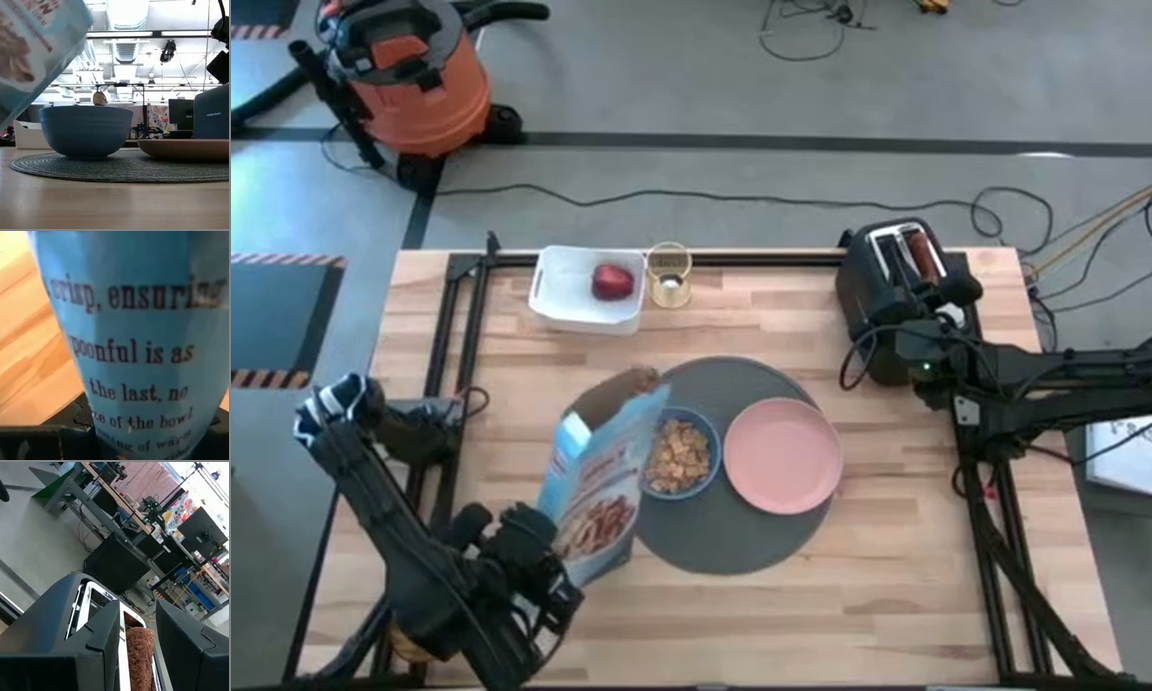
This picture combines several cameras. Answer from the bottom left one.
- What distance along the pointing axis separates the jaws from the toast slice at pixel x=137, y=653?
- Around 63 mm to go.
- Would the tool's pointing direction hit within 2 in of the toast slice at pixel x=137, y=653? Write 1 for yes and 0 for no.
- 0
